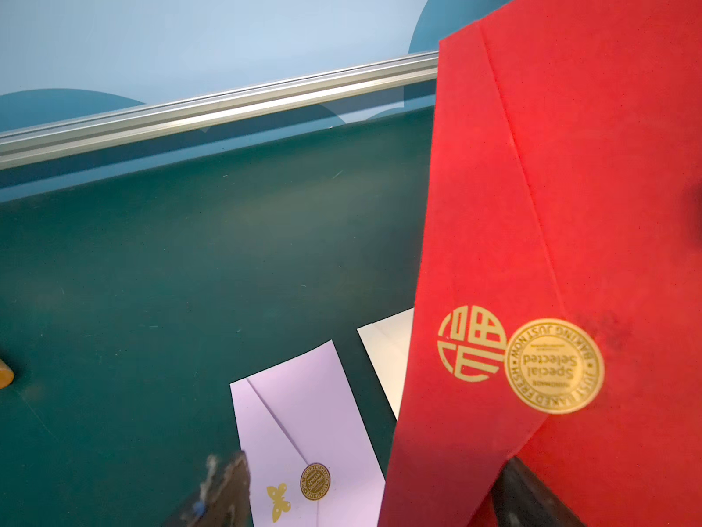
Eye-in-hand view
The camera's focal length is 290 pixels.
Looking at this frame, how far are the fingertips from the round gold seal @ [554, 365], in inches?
I estimate 2.4 in.
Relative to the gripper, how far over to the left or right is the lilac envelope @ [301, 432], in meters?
Looks like 0.061 m to the left.
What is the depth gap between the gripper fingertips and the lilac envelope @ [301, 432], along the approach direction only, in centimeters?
12.1 cm in the pointing direction.
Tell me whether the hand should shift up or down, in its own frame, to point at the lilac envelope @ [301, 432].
Move down.
